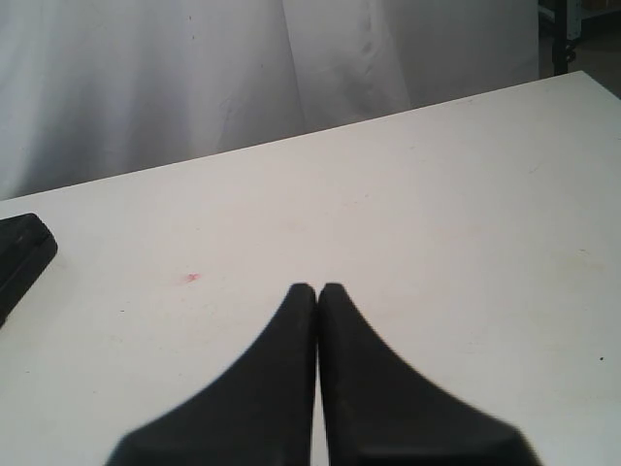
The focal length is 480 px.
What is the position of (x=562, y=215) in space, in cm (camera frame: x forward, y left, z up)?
(40.8, -21.4, -0.2)

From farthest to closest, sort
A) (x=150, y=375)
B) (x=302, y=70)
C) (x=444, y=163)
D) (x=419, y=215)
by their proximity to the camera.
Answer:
(x=302, y=70), (x=444, y=163), (x=419, y=215), (x=150, y=375)

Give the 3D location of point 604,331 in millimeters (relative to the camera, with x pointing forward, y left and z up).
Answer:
(308, -188, -76)

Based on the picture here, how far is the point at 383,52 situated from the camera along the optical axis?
0.75 metres

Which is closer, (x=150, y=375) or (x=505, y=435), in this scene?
(x=505, y=435)

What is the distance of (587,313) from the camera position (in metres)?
0.32

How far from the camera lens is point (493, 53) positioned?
79.5 centimetres

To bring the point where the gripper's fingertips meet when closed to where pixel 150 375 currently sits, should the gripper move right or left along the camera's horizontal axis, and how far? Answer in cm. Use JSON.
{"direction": "left", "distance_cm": 12.6}

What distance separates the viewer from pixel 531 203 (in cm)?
43.0

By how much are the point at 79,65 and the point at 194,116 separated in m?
0.20

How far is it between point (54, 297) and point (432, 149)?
0.44m

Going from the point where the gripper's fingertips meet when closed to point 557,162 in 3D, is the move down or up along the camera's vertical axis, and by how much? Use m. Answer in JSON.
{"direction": "up", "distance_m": 0.083}

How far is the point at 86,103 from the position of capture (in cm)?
82.4

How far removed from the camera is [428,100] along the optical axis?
2.692ft

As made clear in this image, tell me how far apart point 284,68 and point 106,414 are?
57.5 cm

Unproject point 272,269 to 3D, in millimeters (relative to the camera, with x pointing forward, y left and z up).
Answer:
(447, 35, -53)

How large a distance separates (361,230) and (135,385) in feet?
0.77

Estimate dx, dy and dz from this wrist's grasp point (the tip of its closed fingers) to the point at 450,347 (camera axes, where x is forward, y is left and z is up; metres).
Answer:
(0.207, -0.094, -0.057)

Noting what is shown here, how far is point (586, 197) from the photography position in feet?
1.37

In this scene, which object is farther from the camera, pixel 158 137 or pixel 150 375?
pixel 158 137

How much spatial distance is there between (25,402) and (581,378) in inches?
16.00

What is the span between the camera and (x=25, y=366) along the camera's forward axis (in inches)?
16.69

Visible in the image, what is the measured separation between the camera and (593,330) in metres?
0.31

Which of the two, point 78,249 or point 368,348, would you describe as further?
point 78,249

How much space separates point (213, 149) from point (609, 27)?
2.65 m

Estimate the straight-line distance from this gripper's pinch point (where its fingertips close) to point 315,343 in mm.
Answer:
17

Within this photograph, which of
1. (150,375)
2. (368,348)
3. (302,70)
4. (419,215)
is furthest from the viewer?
(302,70)
